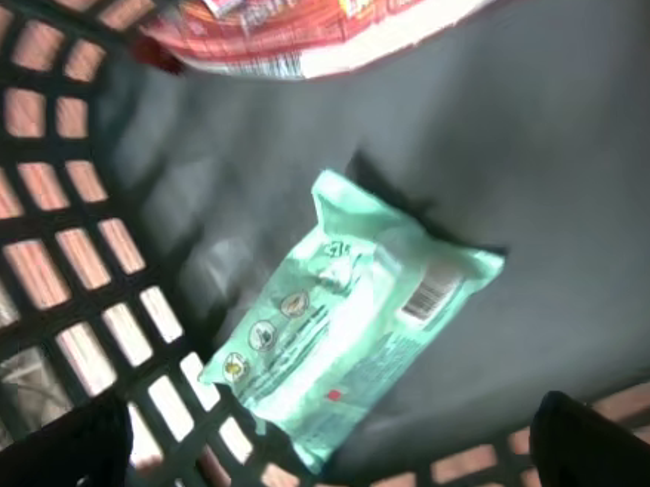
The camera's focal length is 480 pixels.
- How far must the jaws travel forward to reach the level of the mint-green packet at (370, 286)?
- 8.9 cm.
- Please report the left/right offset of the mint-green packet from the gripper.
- Right 1.7 cm.
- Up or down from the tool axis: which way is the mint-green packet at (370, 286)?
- Down.
